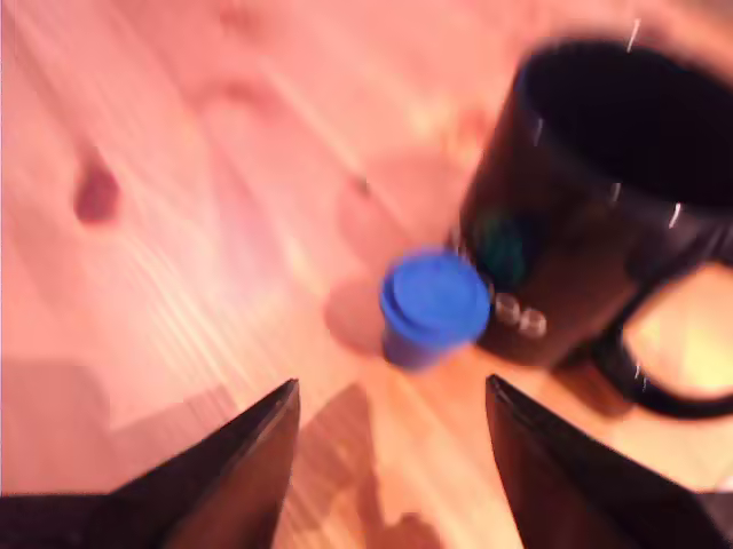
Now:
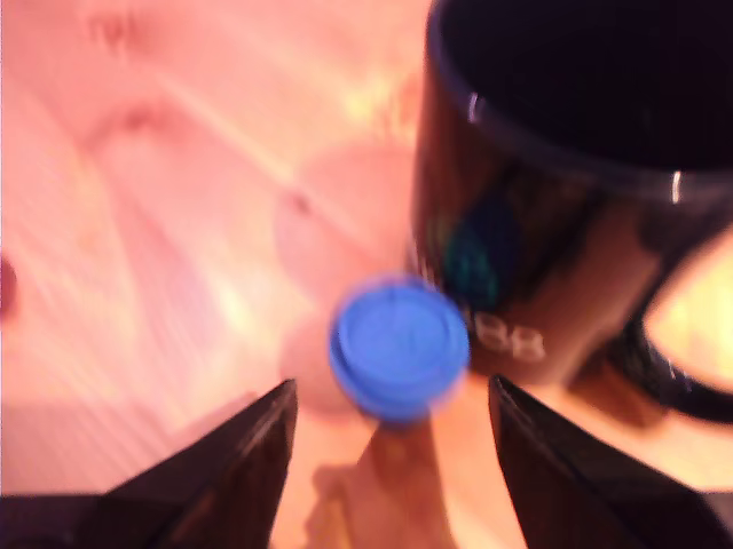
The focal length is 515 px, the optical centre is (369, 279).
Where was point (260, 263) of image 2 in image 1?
[322, 226]
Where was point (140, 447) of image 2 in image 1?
[204, 340]
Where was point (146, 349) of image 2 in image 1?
[219, 269]
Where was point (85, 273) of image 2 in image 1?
[177, 201]
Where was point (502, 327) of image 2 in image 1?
[516, 306]
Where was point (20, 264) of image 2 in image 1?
[123, 181]
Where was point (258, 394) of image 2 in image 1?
[305, 322]
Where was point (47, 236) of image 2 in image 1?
[150, 164]
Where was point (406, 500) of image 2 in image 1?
[410, 426]
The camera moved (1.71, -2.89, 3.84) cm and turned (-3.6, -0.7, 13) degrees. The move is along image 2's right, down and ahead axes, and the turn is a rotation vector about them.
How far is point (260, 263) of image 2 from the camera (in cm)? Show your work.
In image 1: (322, 226)
Lens distortion: small
With the camera's turn undone = (322, 226) rotated by (3.6, 0.7, -13) degrees = (313, 205)
Shift in y = 205 − 263 = -58 px
Pixels from centre = 205 − 279 = -74 px
Depth = (focal length × move down − pixels from centre × move ahead) ÷ shift = (515 × (-2.89) − (-74) × 3.84) ÷ (-58) = (-1488.35 − (-284.16)) ÷ (-58) = -1204.19 ÷ (-58) = 20.8 cm
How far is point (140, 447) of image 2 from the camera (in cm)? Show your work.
In image 1: (204, 340)
Lens distortion: small
With the camera's turn undone = (204, 340) rotated by (3.6, 0.7, -13) degrees = (226, 342)
Shift in y = 342 − 447 = -105 px
Pixels from centre = 342 − 279 = 63 px
Depth = (focal length × move down − pixels from centre × move ahead) ÷ shift = (515 × (-2.89) − 63 × 3.84) ÷ (-105) = (-1488.35 − 241.92) ÷ (-105) = -1730.27 ÷ (-105) = 16.5 cm
